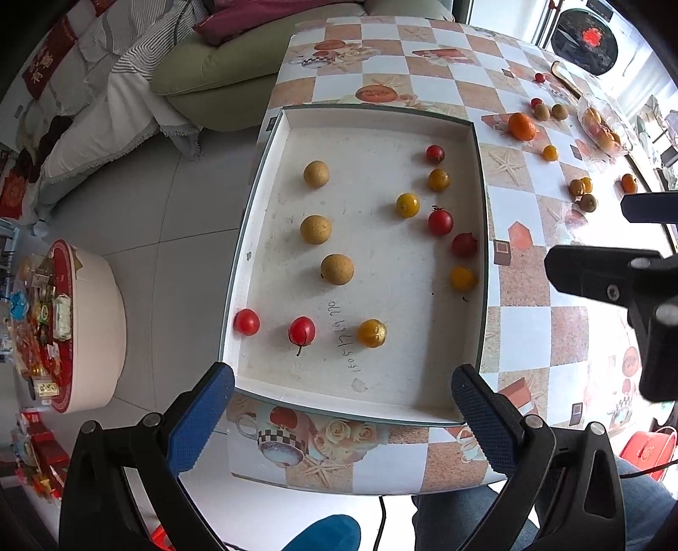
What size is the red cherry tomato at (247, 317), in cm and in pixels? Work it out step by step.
Real size ≈ 2.3 cm
Edges: (247, 308), (247, 335)
Apparent size = 335 - 308 = 27 px
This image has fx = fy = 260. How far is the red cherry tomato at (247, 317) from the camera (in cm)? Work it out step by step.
Depth = focal length × real size / apparent size = 260 × 2.3 / 27 = 22.1 cm
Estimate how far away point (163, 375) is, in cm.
83.6
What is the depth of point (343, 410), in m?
0.19
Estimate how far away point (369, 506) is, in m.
0.68
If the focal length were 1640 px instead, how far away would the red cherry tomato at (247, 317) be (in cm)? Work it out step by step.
Depth = focal length × real size / apparent size = 1640 × 2.3 / 27 = 139.7 cm
